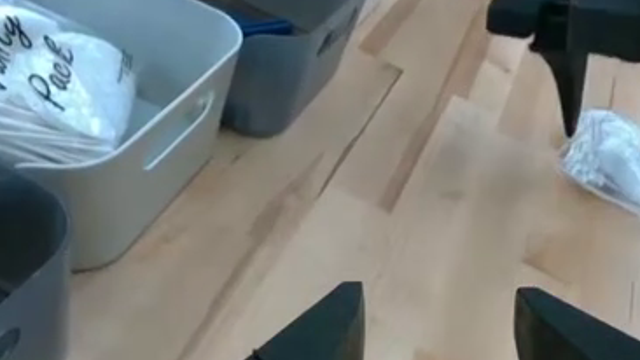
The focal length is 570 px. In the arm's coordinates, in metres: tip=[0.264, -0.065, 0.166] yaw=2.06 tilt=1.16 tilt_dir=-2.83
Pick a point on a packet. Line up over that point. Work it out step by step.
Packet: at (614, 168)
Spot straight below the gripper: below the picture
Gap right in the picture ≈ 0.221 m
Gap up in the picture ≈ 0.261 m
Picture right, in the arm's axes = (cos(yaw), sin(yaw)) = (cos(2.06), sin(2.06)) = (-0.470, 0.883)
Picture up, in the arm's axes = (-sin(yaw), cos(yaw)) = (-0.883, -0.470)
Move = gap right × picture right + gap up × picture up = 0.221 × (-0.470, 0.883) + 0.261 × (-0.883, -0.470) = (-0.334, 0.072) m
New position = tip + move = (0.264, -0.065) + (-0.334, 0.072) = (-0.070, 0.007) m
Length of the move = √((-0.334)² + 0.072²) = 0.342 m
Already lined up (within 0.02 m)? 0.342 ≥ 0.02, so no
